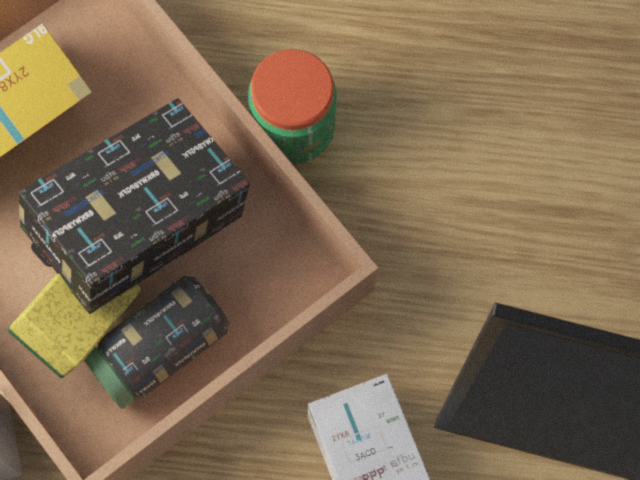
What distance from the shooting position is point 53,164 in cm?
132.4

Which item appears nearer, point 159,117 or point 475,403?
point 475,403

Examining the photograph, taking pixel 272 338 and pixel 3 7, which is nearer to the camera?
pixel 272 338

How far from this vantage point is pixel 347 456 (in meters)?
1.196

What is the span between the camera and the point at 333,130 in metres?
1.319

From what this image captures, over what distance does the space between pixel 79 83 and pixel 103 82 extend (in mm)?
100

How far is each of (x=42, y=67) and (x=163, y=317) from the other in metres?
0.230

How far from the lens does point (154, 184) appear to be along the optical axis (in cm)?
120.2

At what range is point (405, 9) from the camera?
1.375m

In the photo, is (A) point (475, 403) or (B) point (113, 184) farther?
(B) point (113, 184)

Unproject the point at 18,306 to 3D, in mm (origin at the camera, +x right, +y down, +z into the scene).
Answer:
(-259, 57, 1286)

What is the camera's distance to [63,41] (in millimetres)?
1358

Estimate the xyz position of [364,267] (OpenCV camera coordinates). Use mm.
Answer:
(36, 23, 1226)

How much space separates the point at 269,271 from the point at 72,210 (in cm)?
19.9

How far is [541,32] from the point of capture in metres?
1.370

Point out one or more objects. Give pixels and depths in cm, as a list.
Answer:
- box (132, 204): 119.1 cm
- jar (294, 103): 124.5 cm

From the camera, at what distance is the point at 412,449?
3.930 ft

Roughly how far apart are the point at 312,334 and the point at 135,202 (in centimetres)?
19.5
